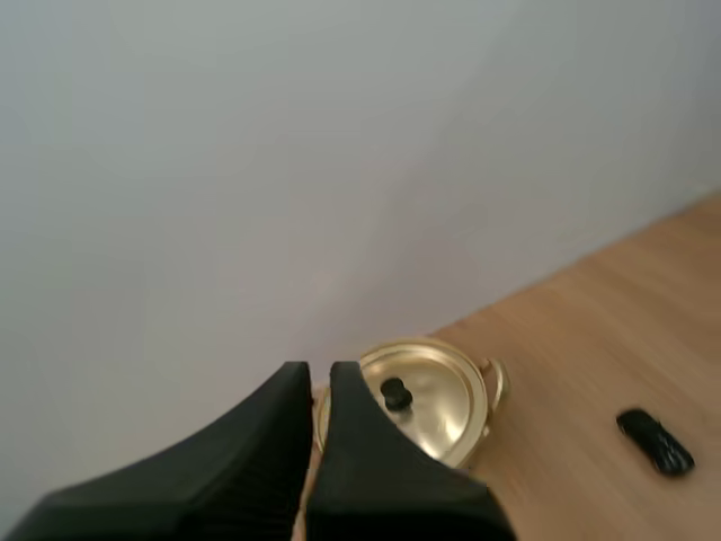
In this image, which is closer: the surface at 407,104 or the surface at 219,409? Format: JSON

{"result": "surface at 407,104"}

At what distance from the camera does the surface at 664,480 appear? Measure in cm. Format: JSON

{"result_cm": 36.9}

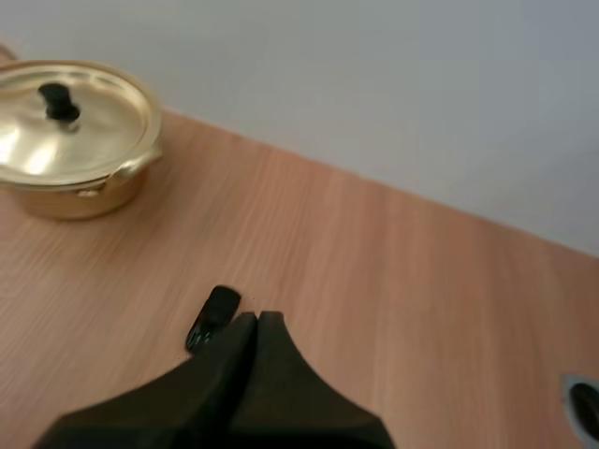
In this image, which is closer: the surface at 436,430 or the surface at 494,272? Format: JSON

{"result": "surface at 436,430"}

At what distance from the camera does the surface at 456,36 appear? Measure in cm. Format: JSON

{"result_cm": 32.5}

